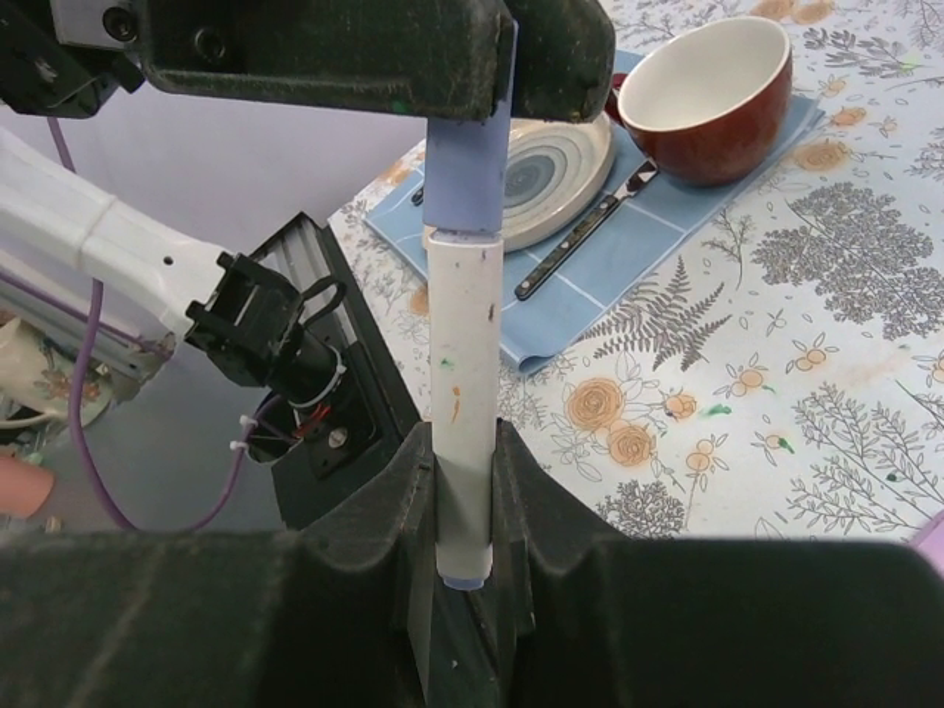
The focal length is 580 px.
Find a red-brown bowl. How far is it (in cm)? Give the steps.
Location: (701, 96)
Opposite edges: (675, 37), (761, 161)
Size in pixels = sqrt((761 - 675)**2 + (161 - 37)**2) = 151 px
Actual size ~ 11.3 cm
Depth = focal length * actual size / size in pixels = 580 * 11.3 / 151 = 43.4 cm
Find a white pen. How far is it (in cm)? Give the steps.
Location: (469, 339)
Opposite edges: (430, 319), (499, 322)
Size in pixels = sqrt((499 - 430)**2 + (322 - 319)**2) = 69 px
Actual size ~ 1.2 cm
Depth = focal length * actual size / size in pixels = 580 * 1.2 / 69 = 10.1 cm
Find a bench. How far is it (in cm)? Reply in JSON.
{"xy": [826, 370], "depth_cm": 32.6}
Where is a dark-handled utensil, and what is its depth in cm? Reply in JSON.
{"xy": [590, 227], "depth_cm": 47.5}
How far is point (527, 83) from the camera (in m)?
0.08
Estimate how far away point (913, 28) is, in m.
0.42
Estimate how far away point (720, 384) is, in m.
0.35
